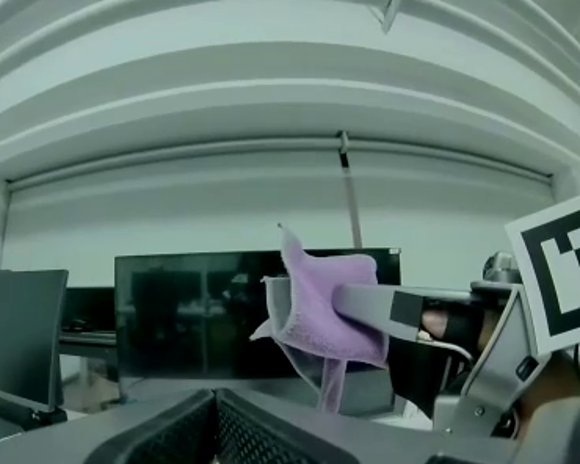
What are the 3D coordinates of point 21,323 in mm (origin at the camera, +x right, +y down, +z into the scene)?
(-606, 194, 290)

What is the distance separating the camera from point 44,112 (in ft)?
2.328

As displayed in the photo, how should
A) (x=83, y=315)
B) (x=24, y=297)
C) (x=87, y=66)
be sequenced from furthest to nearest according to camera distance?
(x=83, y=315), (x=87, y=66), (x=24, y=297)

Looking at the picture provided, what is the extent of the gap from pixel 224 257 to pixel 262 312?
0.138 meters

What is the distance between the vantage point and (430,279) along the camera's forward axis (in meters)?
1.031

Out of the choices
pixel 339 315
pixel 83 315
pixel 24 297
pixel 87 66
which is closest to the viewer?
pixel 339 315

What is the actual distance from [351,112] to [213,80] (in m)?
0.575

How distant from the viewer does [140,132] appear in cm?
83.6

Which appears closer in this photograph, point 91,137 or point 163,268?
point 163,268

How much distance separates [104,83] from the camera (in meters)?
0.748

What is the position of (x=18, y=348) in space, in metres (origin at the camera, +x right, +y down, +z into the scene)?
(-0.599, 0.250, 0.262)

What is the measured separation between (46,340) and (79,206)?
0.802 metres

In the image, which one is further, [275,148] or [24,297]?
[275,148]

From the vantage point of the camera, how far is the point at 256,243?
3.045ft

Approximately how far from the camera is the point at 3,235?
0.696 metres

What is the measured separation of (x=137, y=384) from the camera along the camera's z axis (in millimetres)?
370

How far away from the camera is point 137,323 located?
39.9 centimetres

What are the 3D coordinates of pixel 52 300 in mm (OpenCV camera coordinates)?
(-520, 137, 339)

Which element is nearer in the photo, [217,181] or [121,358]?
[121,358]

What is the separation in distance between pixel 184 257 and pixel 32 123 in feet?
4.089

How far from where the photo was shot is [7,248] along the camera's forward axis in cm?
68.5

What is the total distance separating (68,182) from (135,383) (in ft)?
3.589

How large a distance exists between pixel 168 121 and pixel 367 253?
2.786 ft
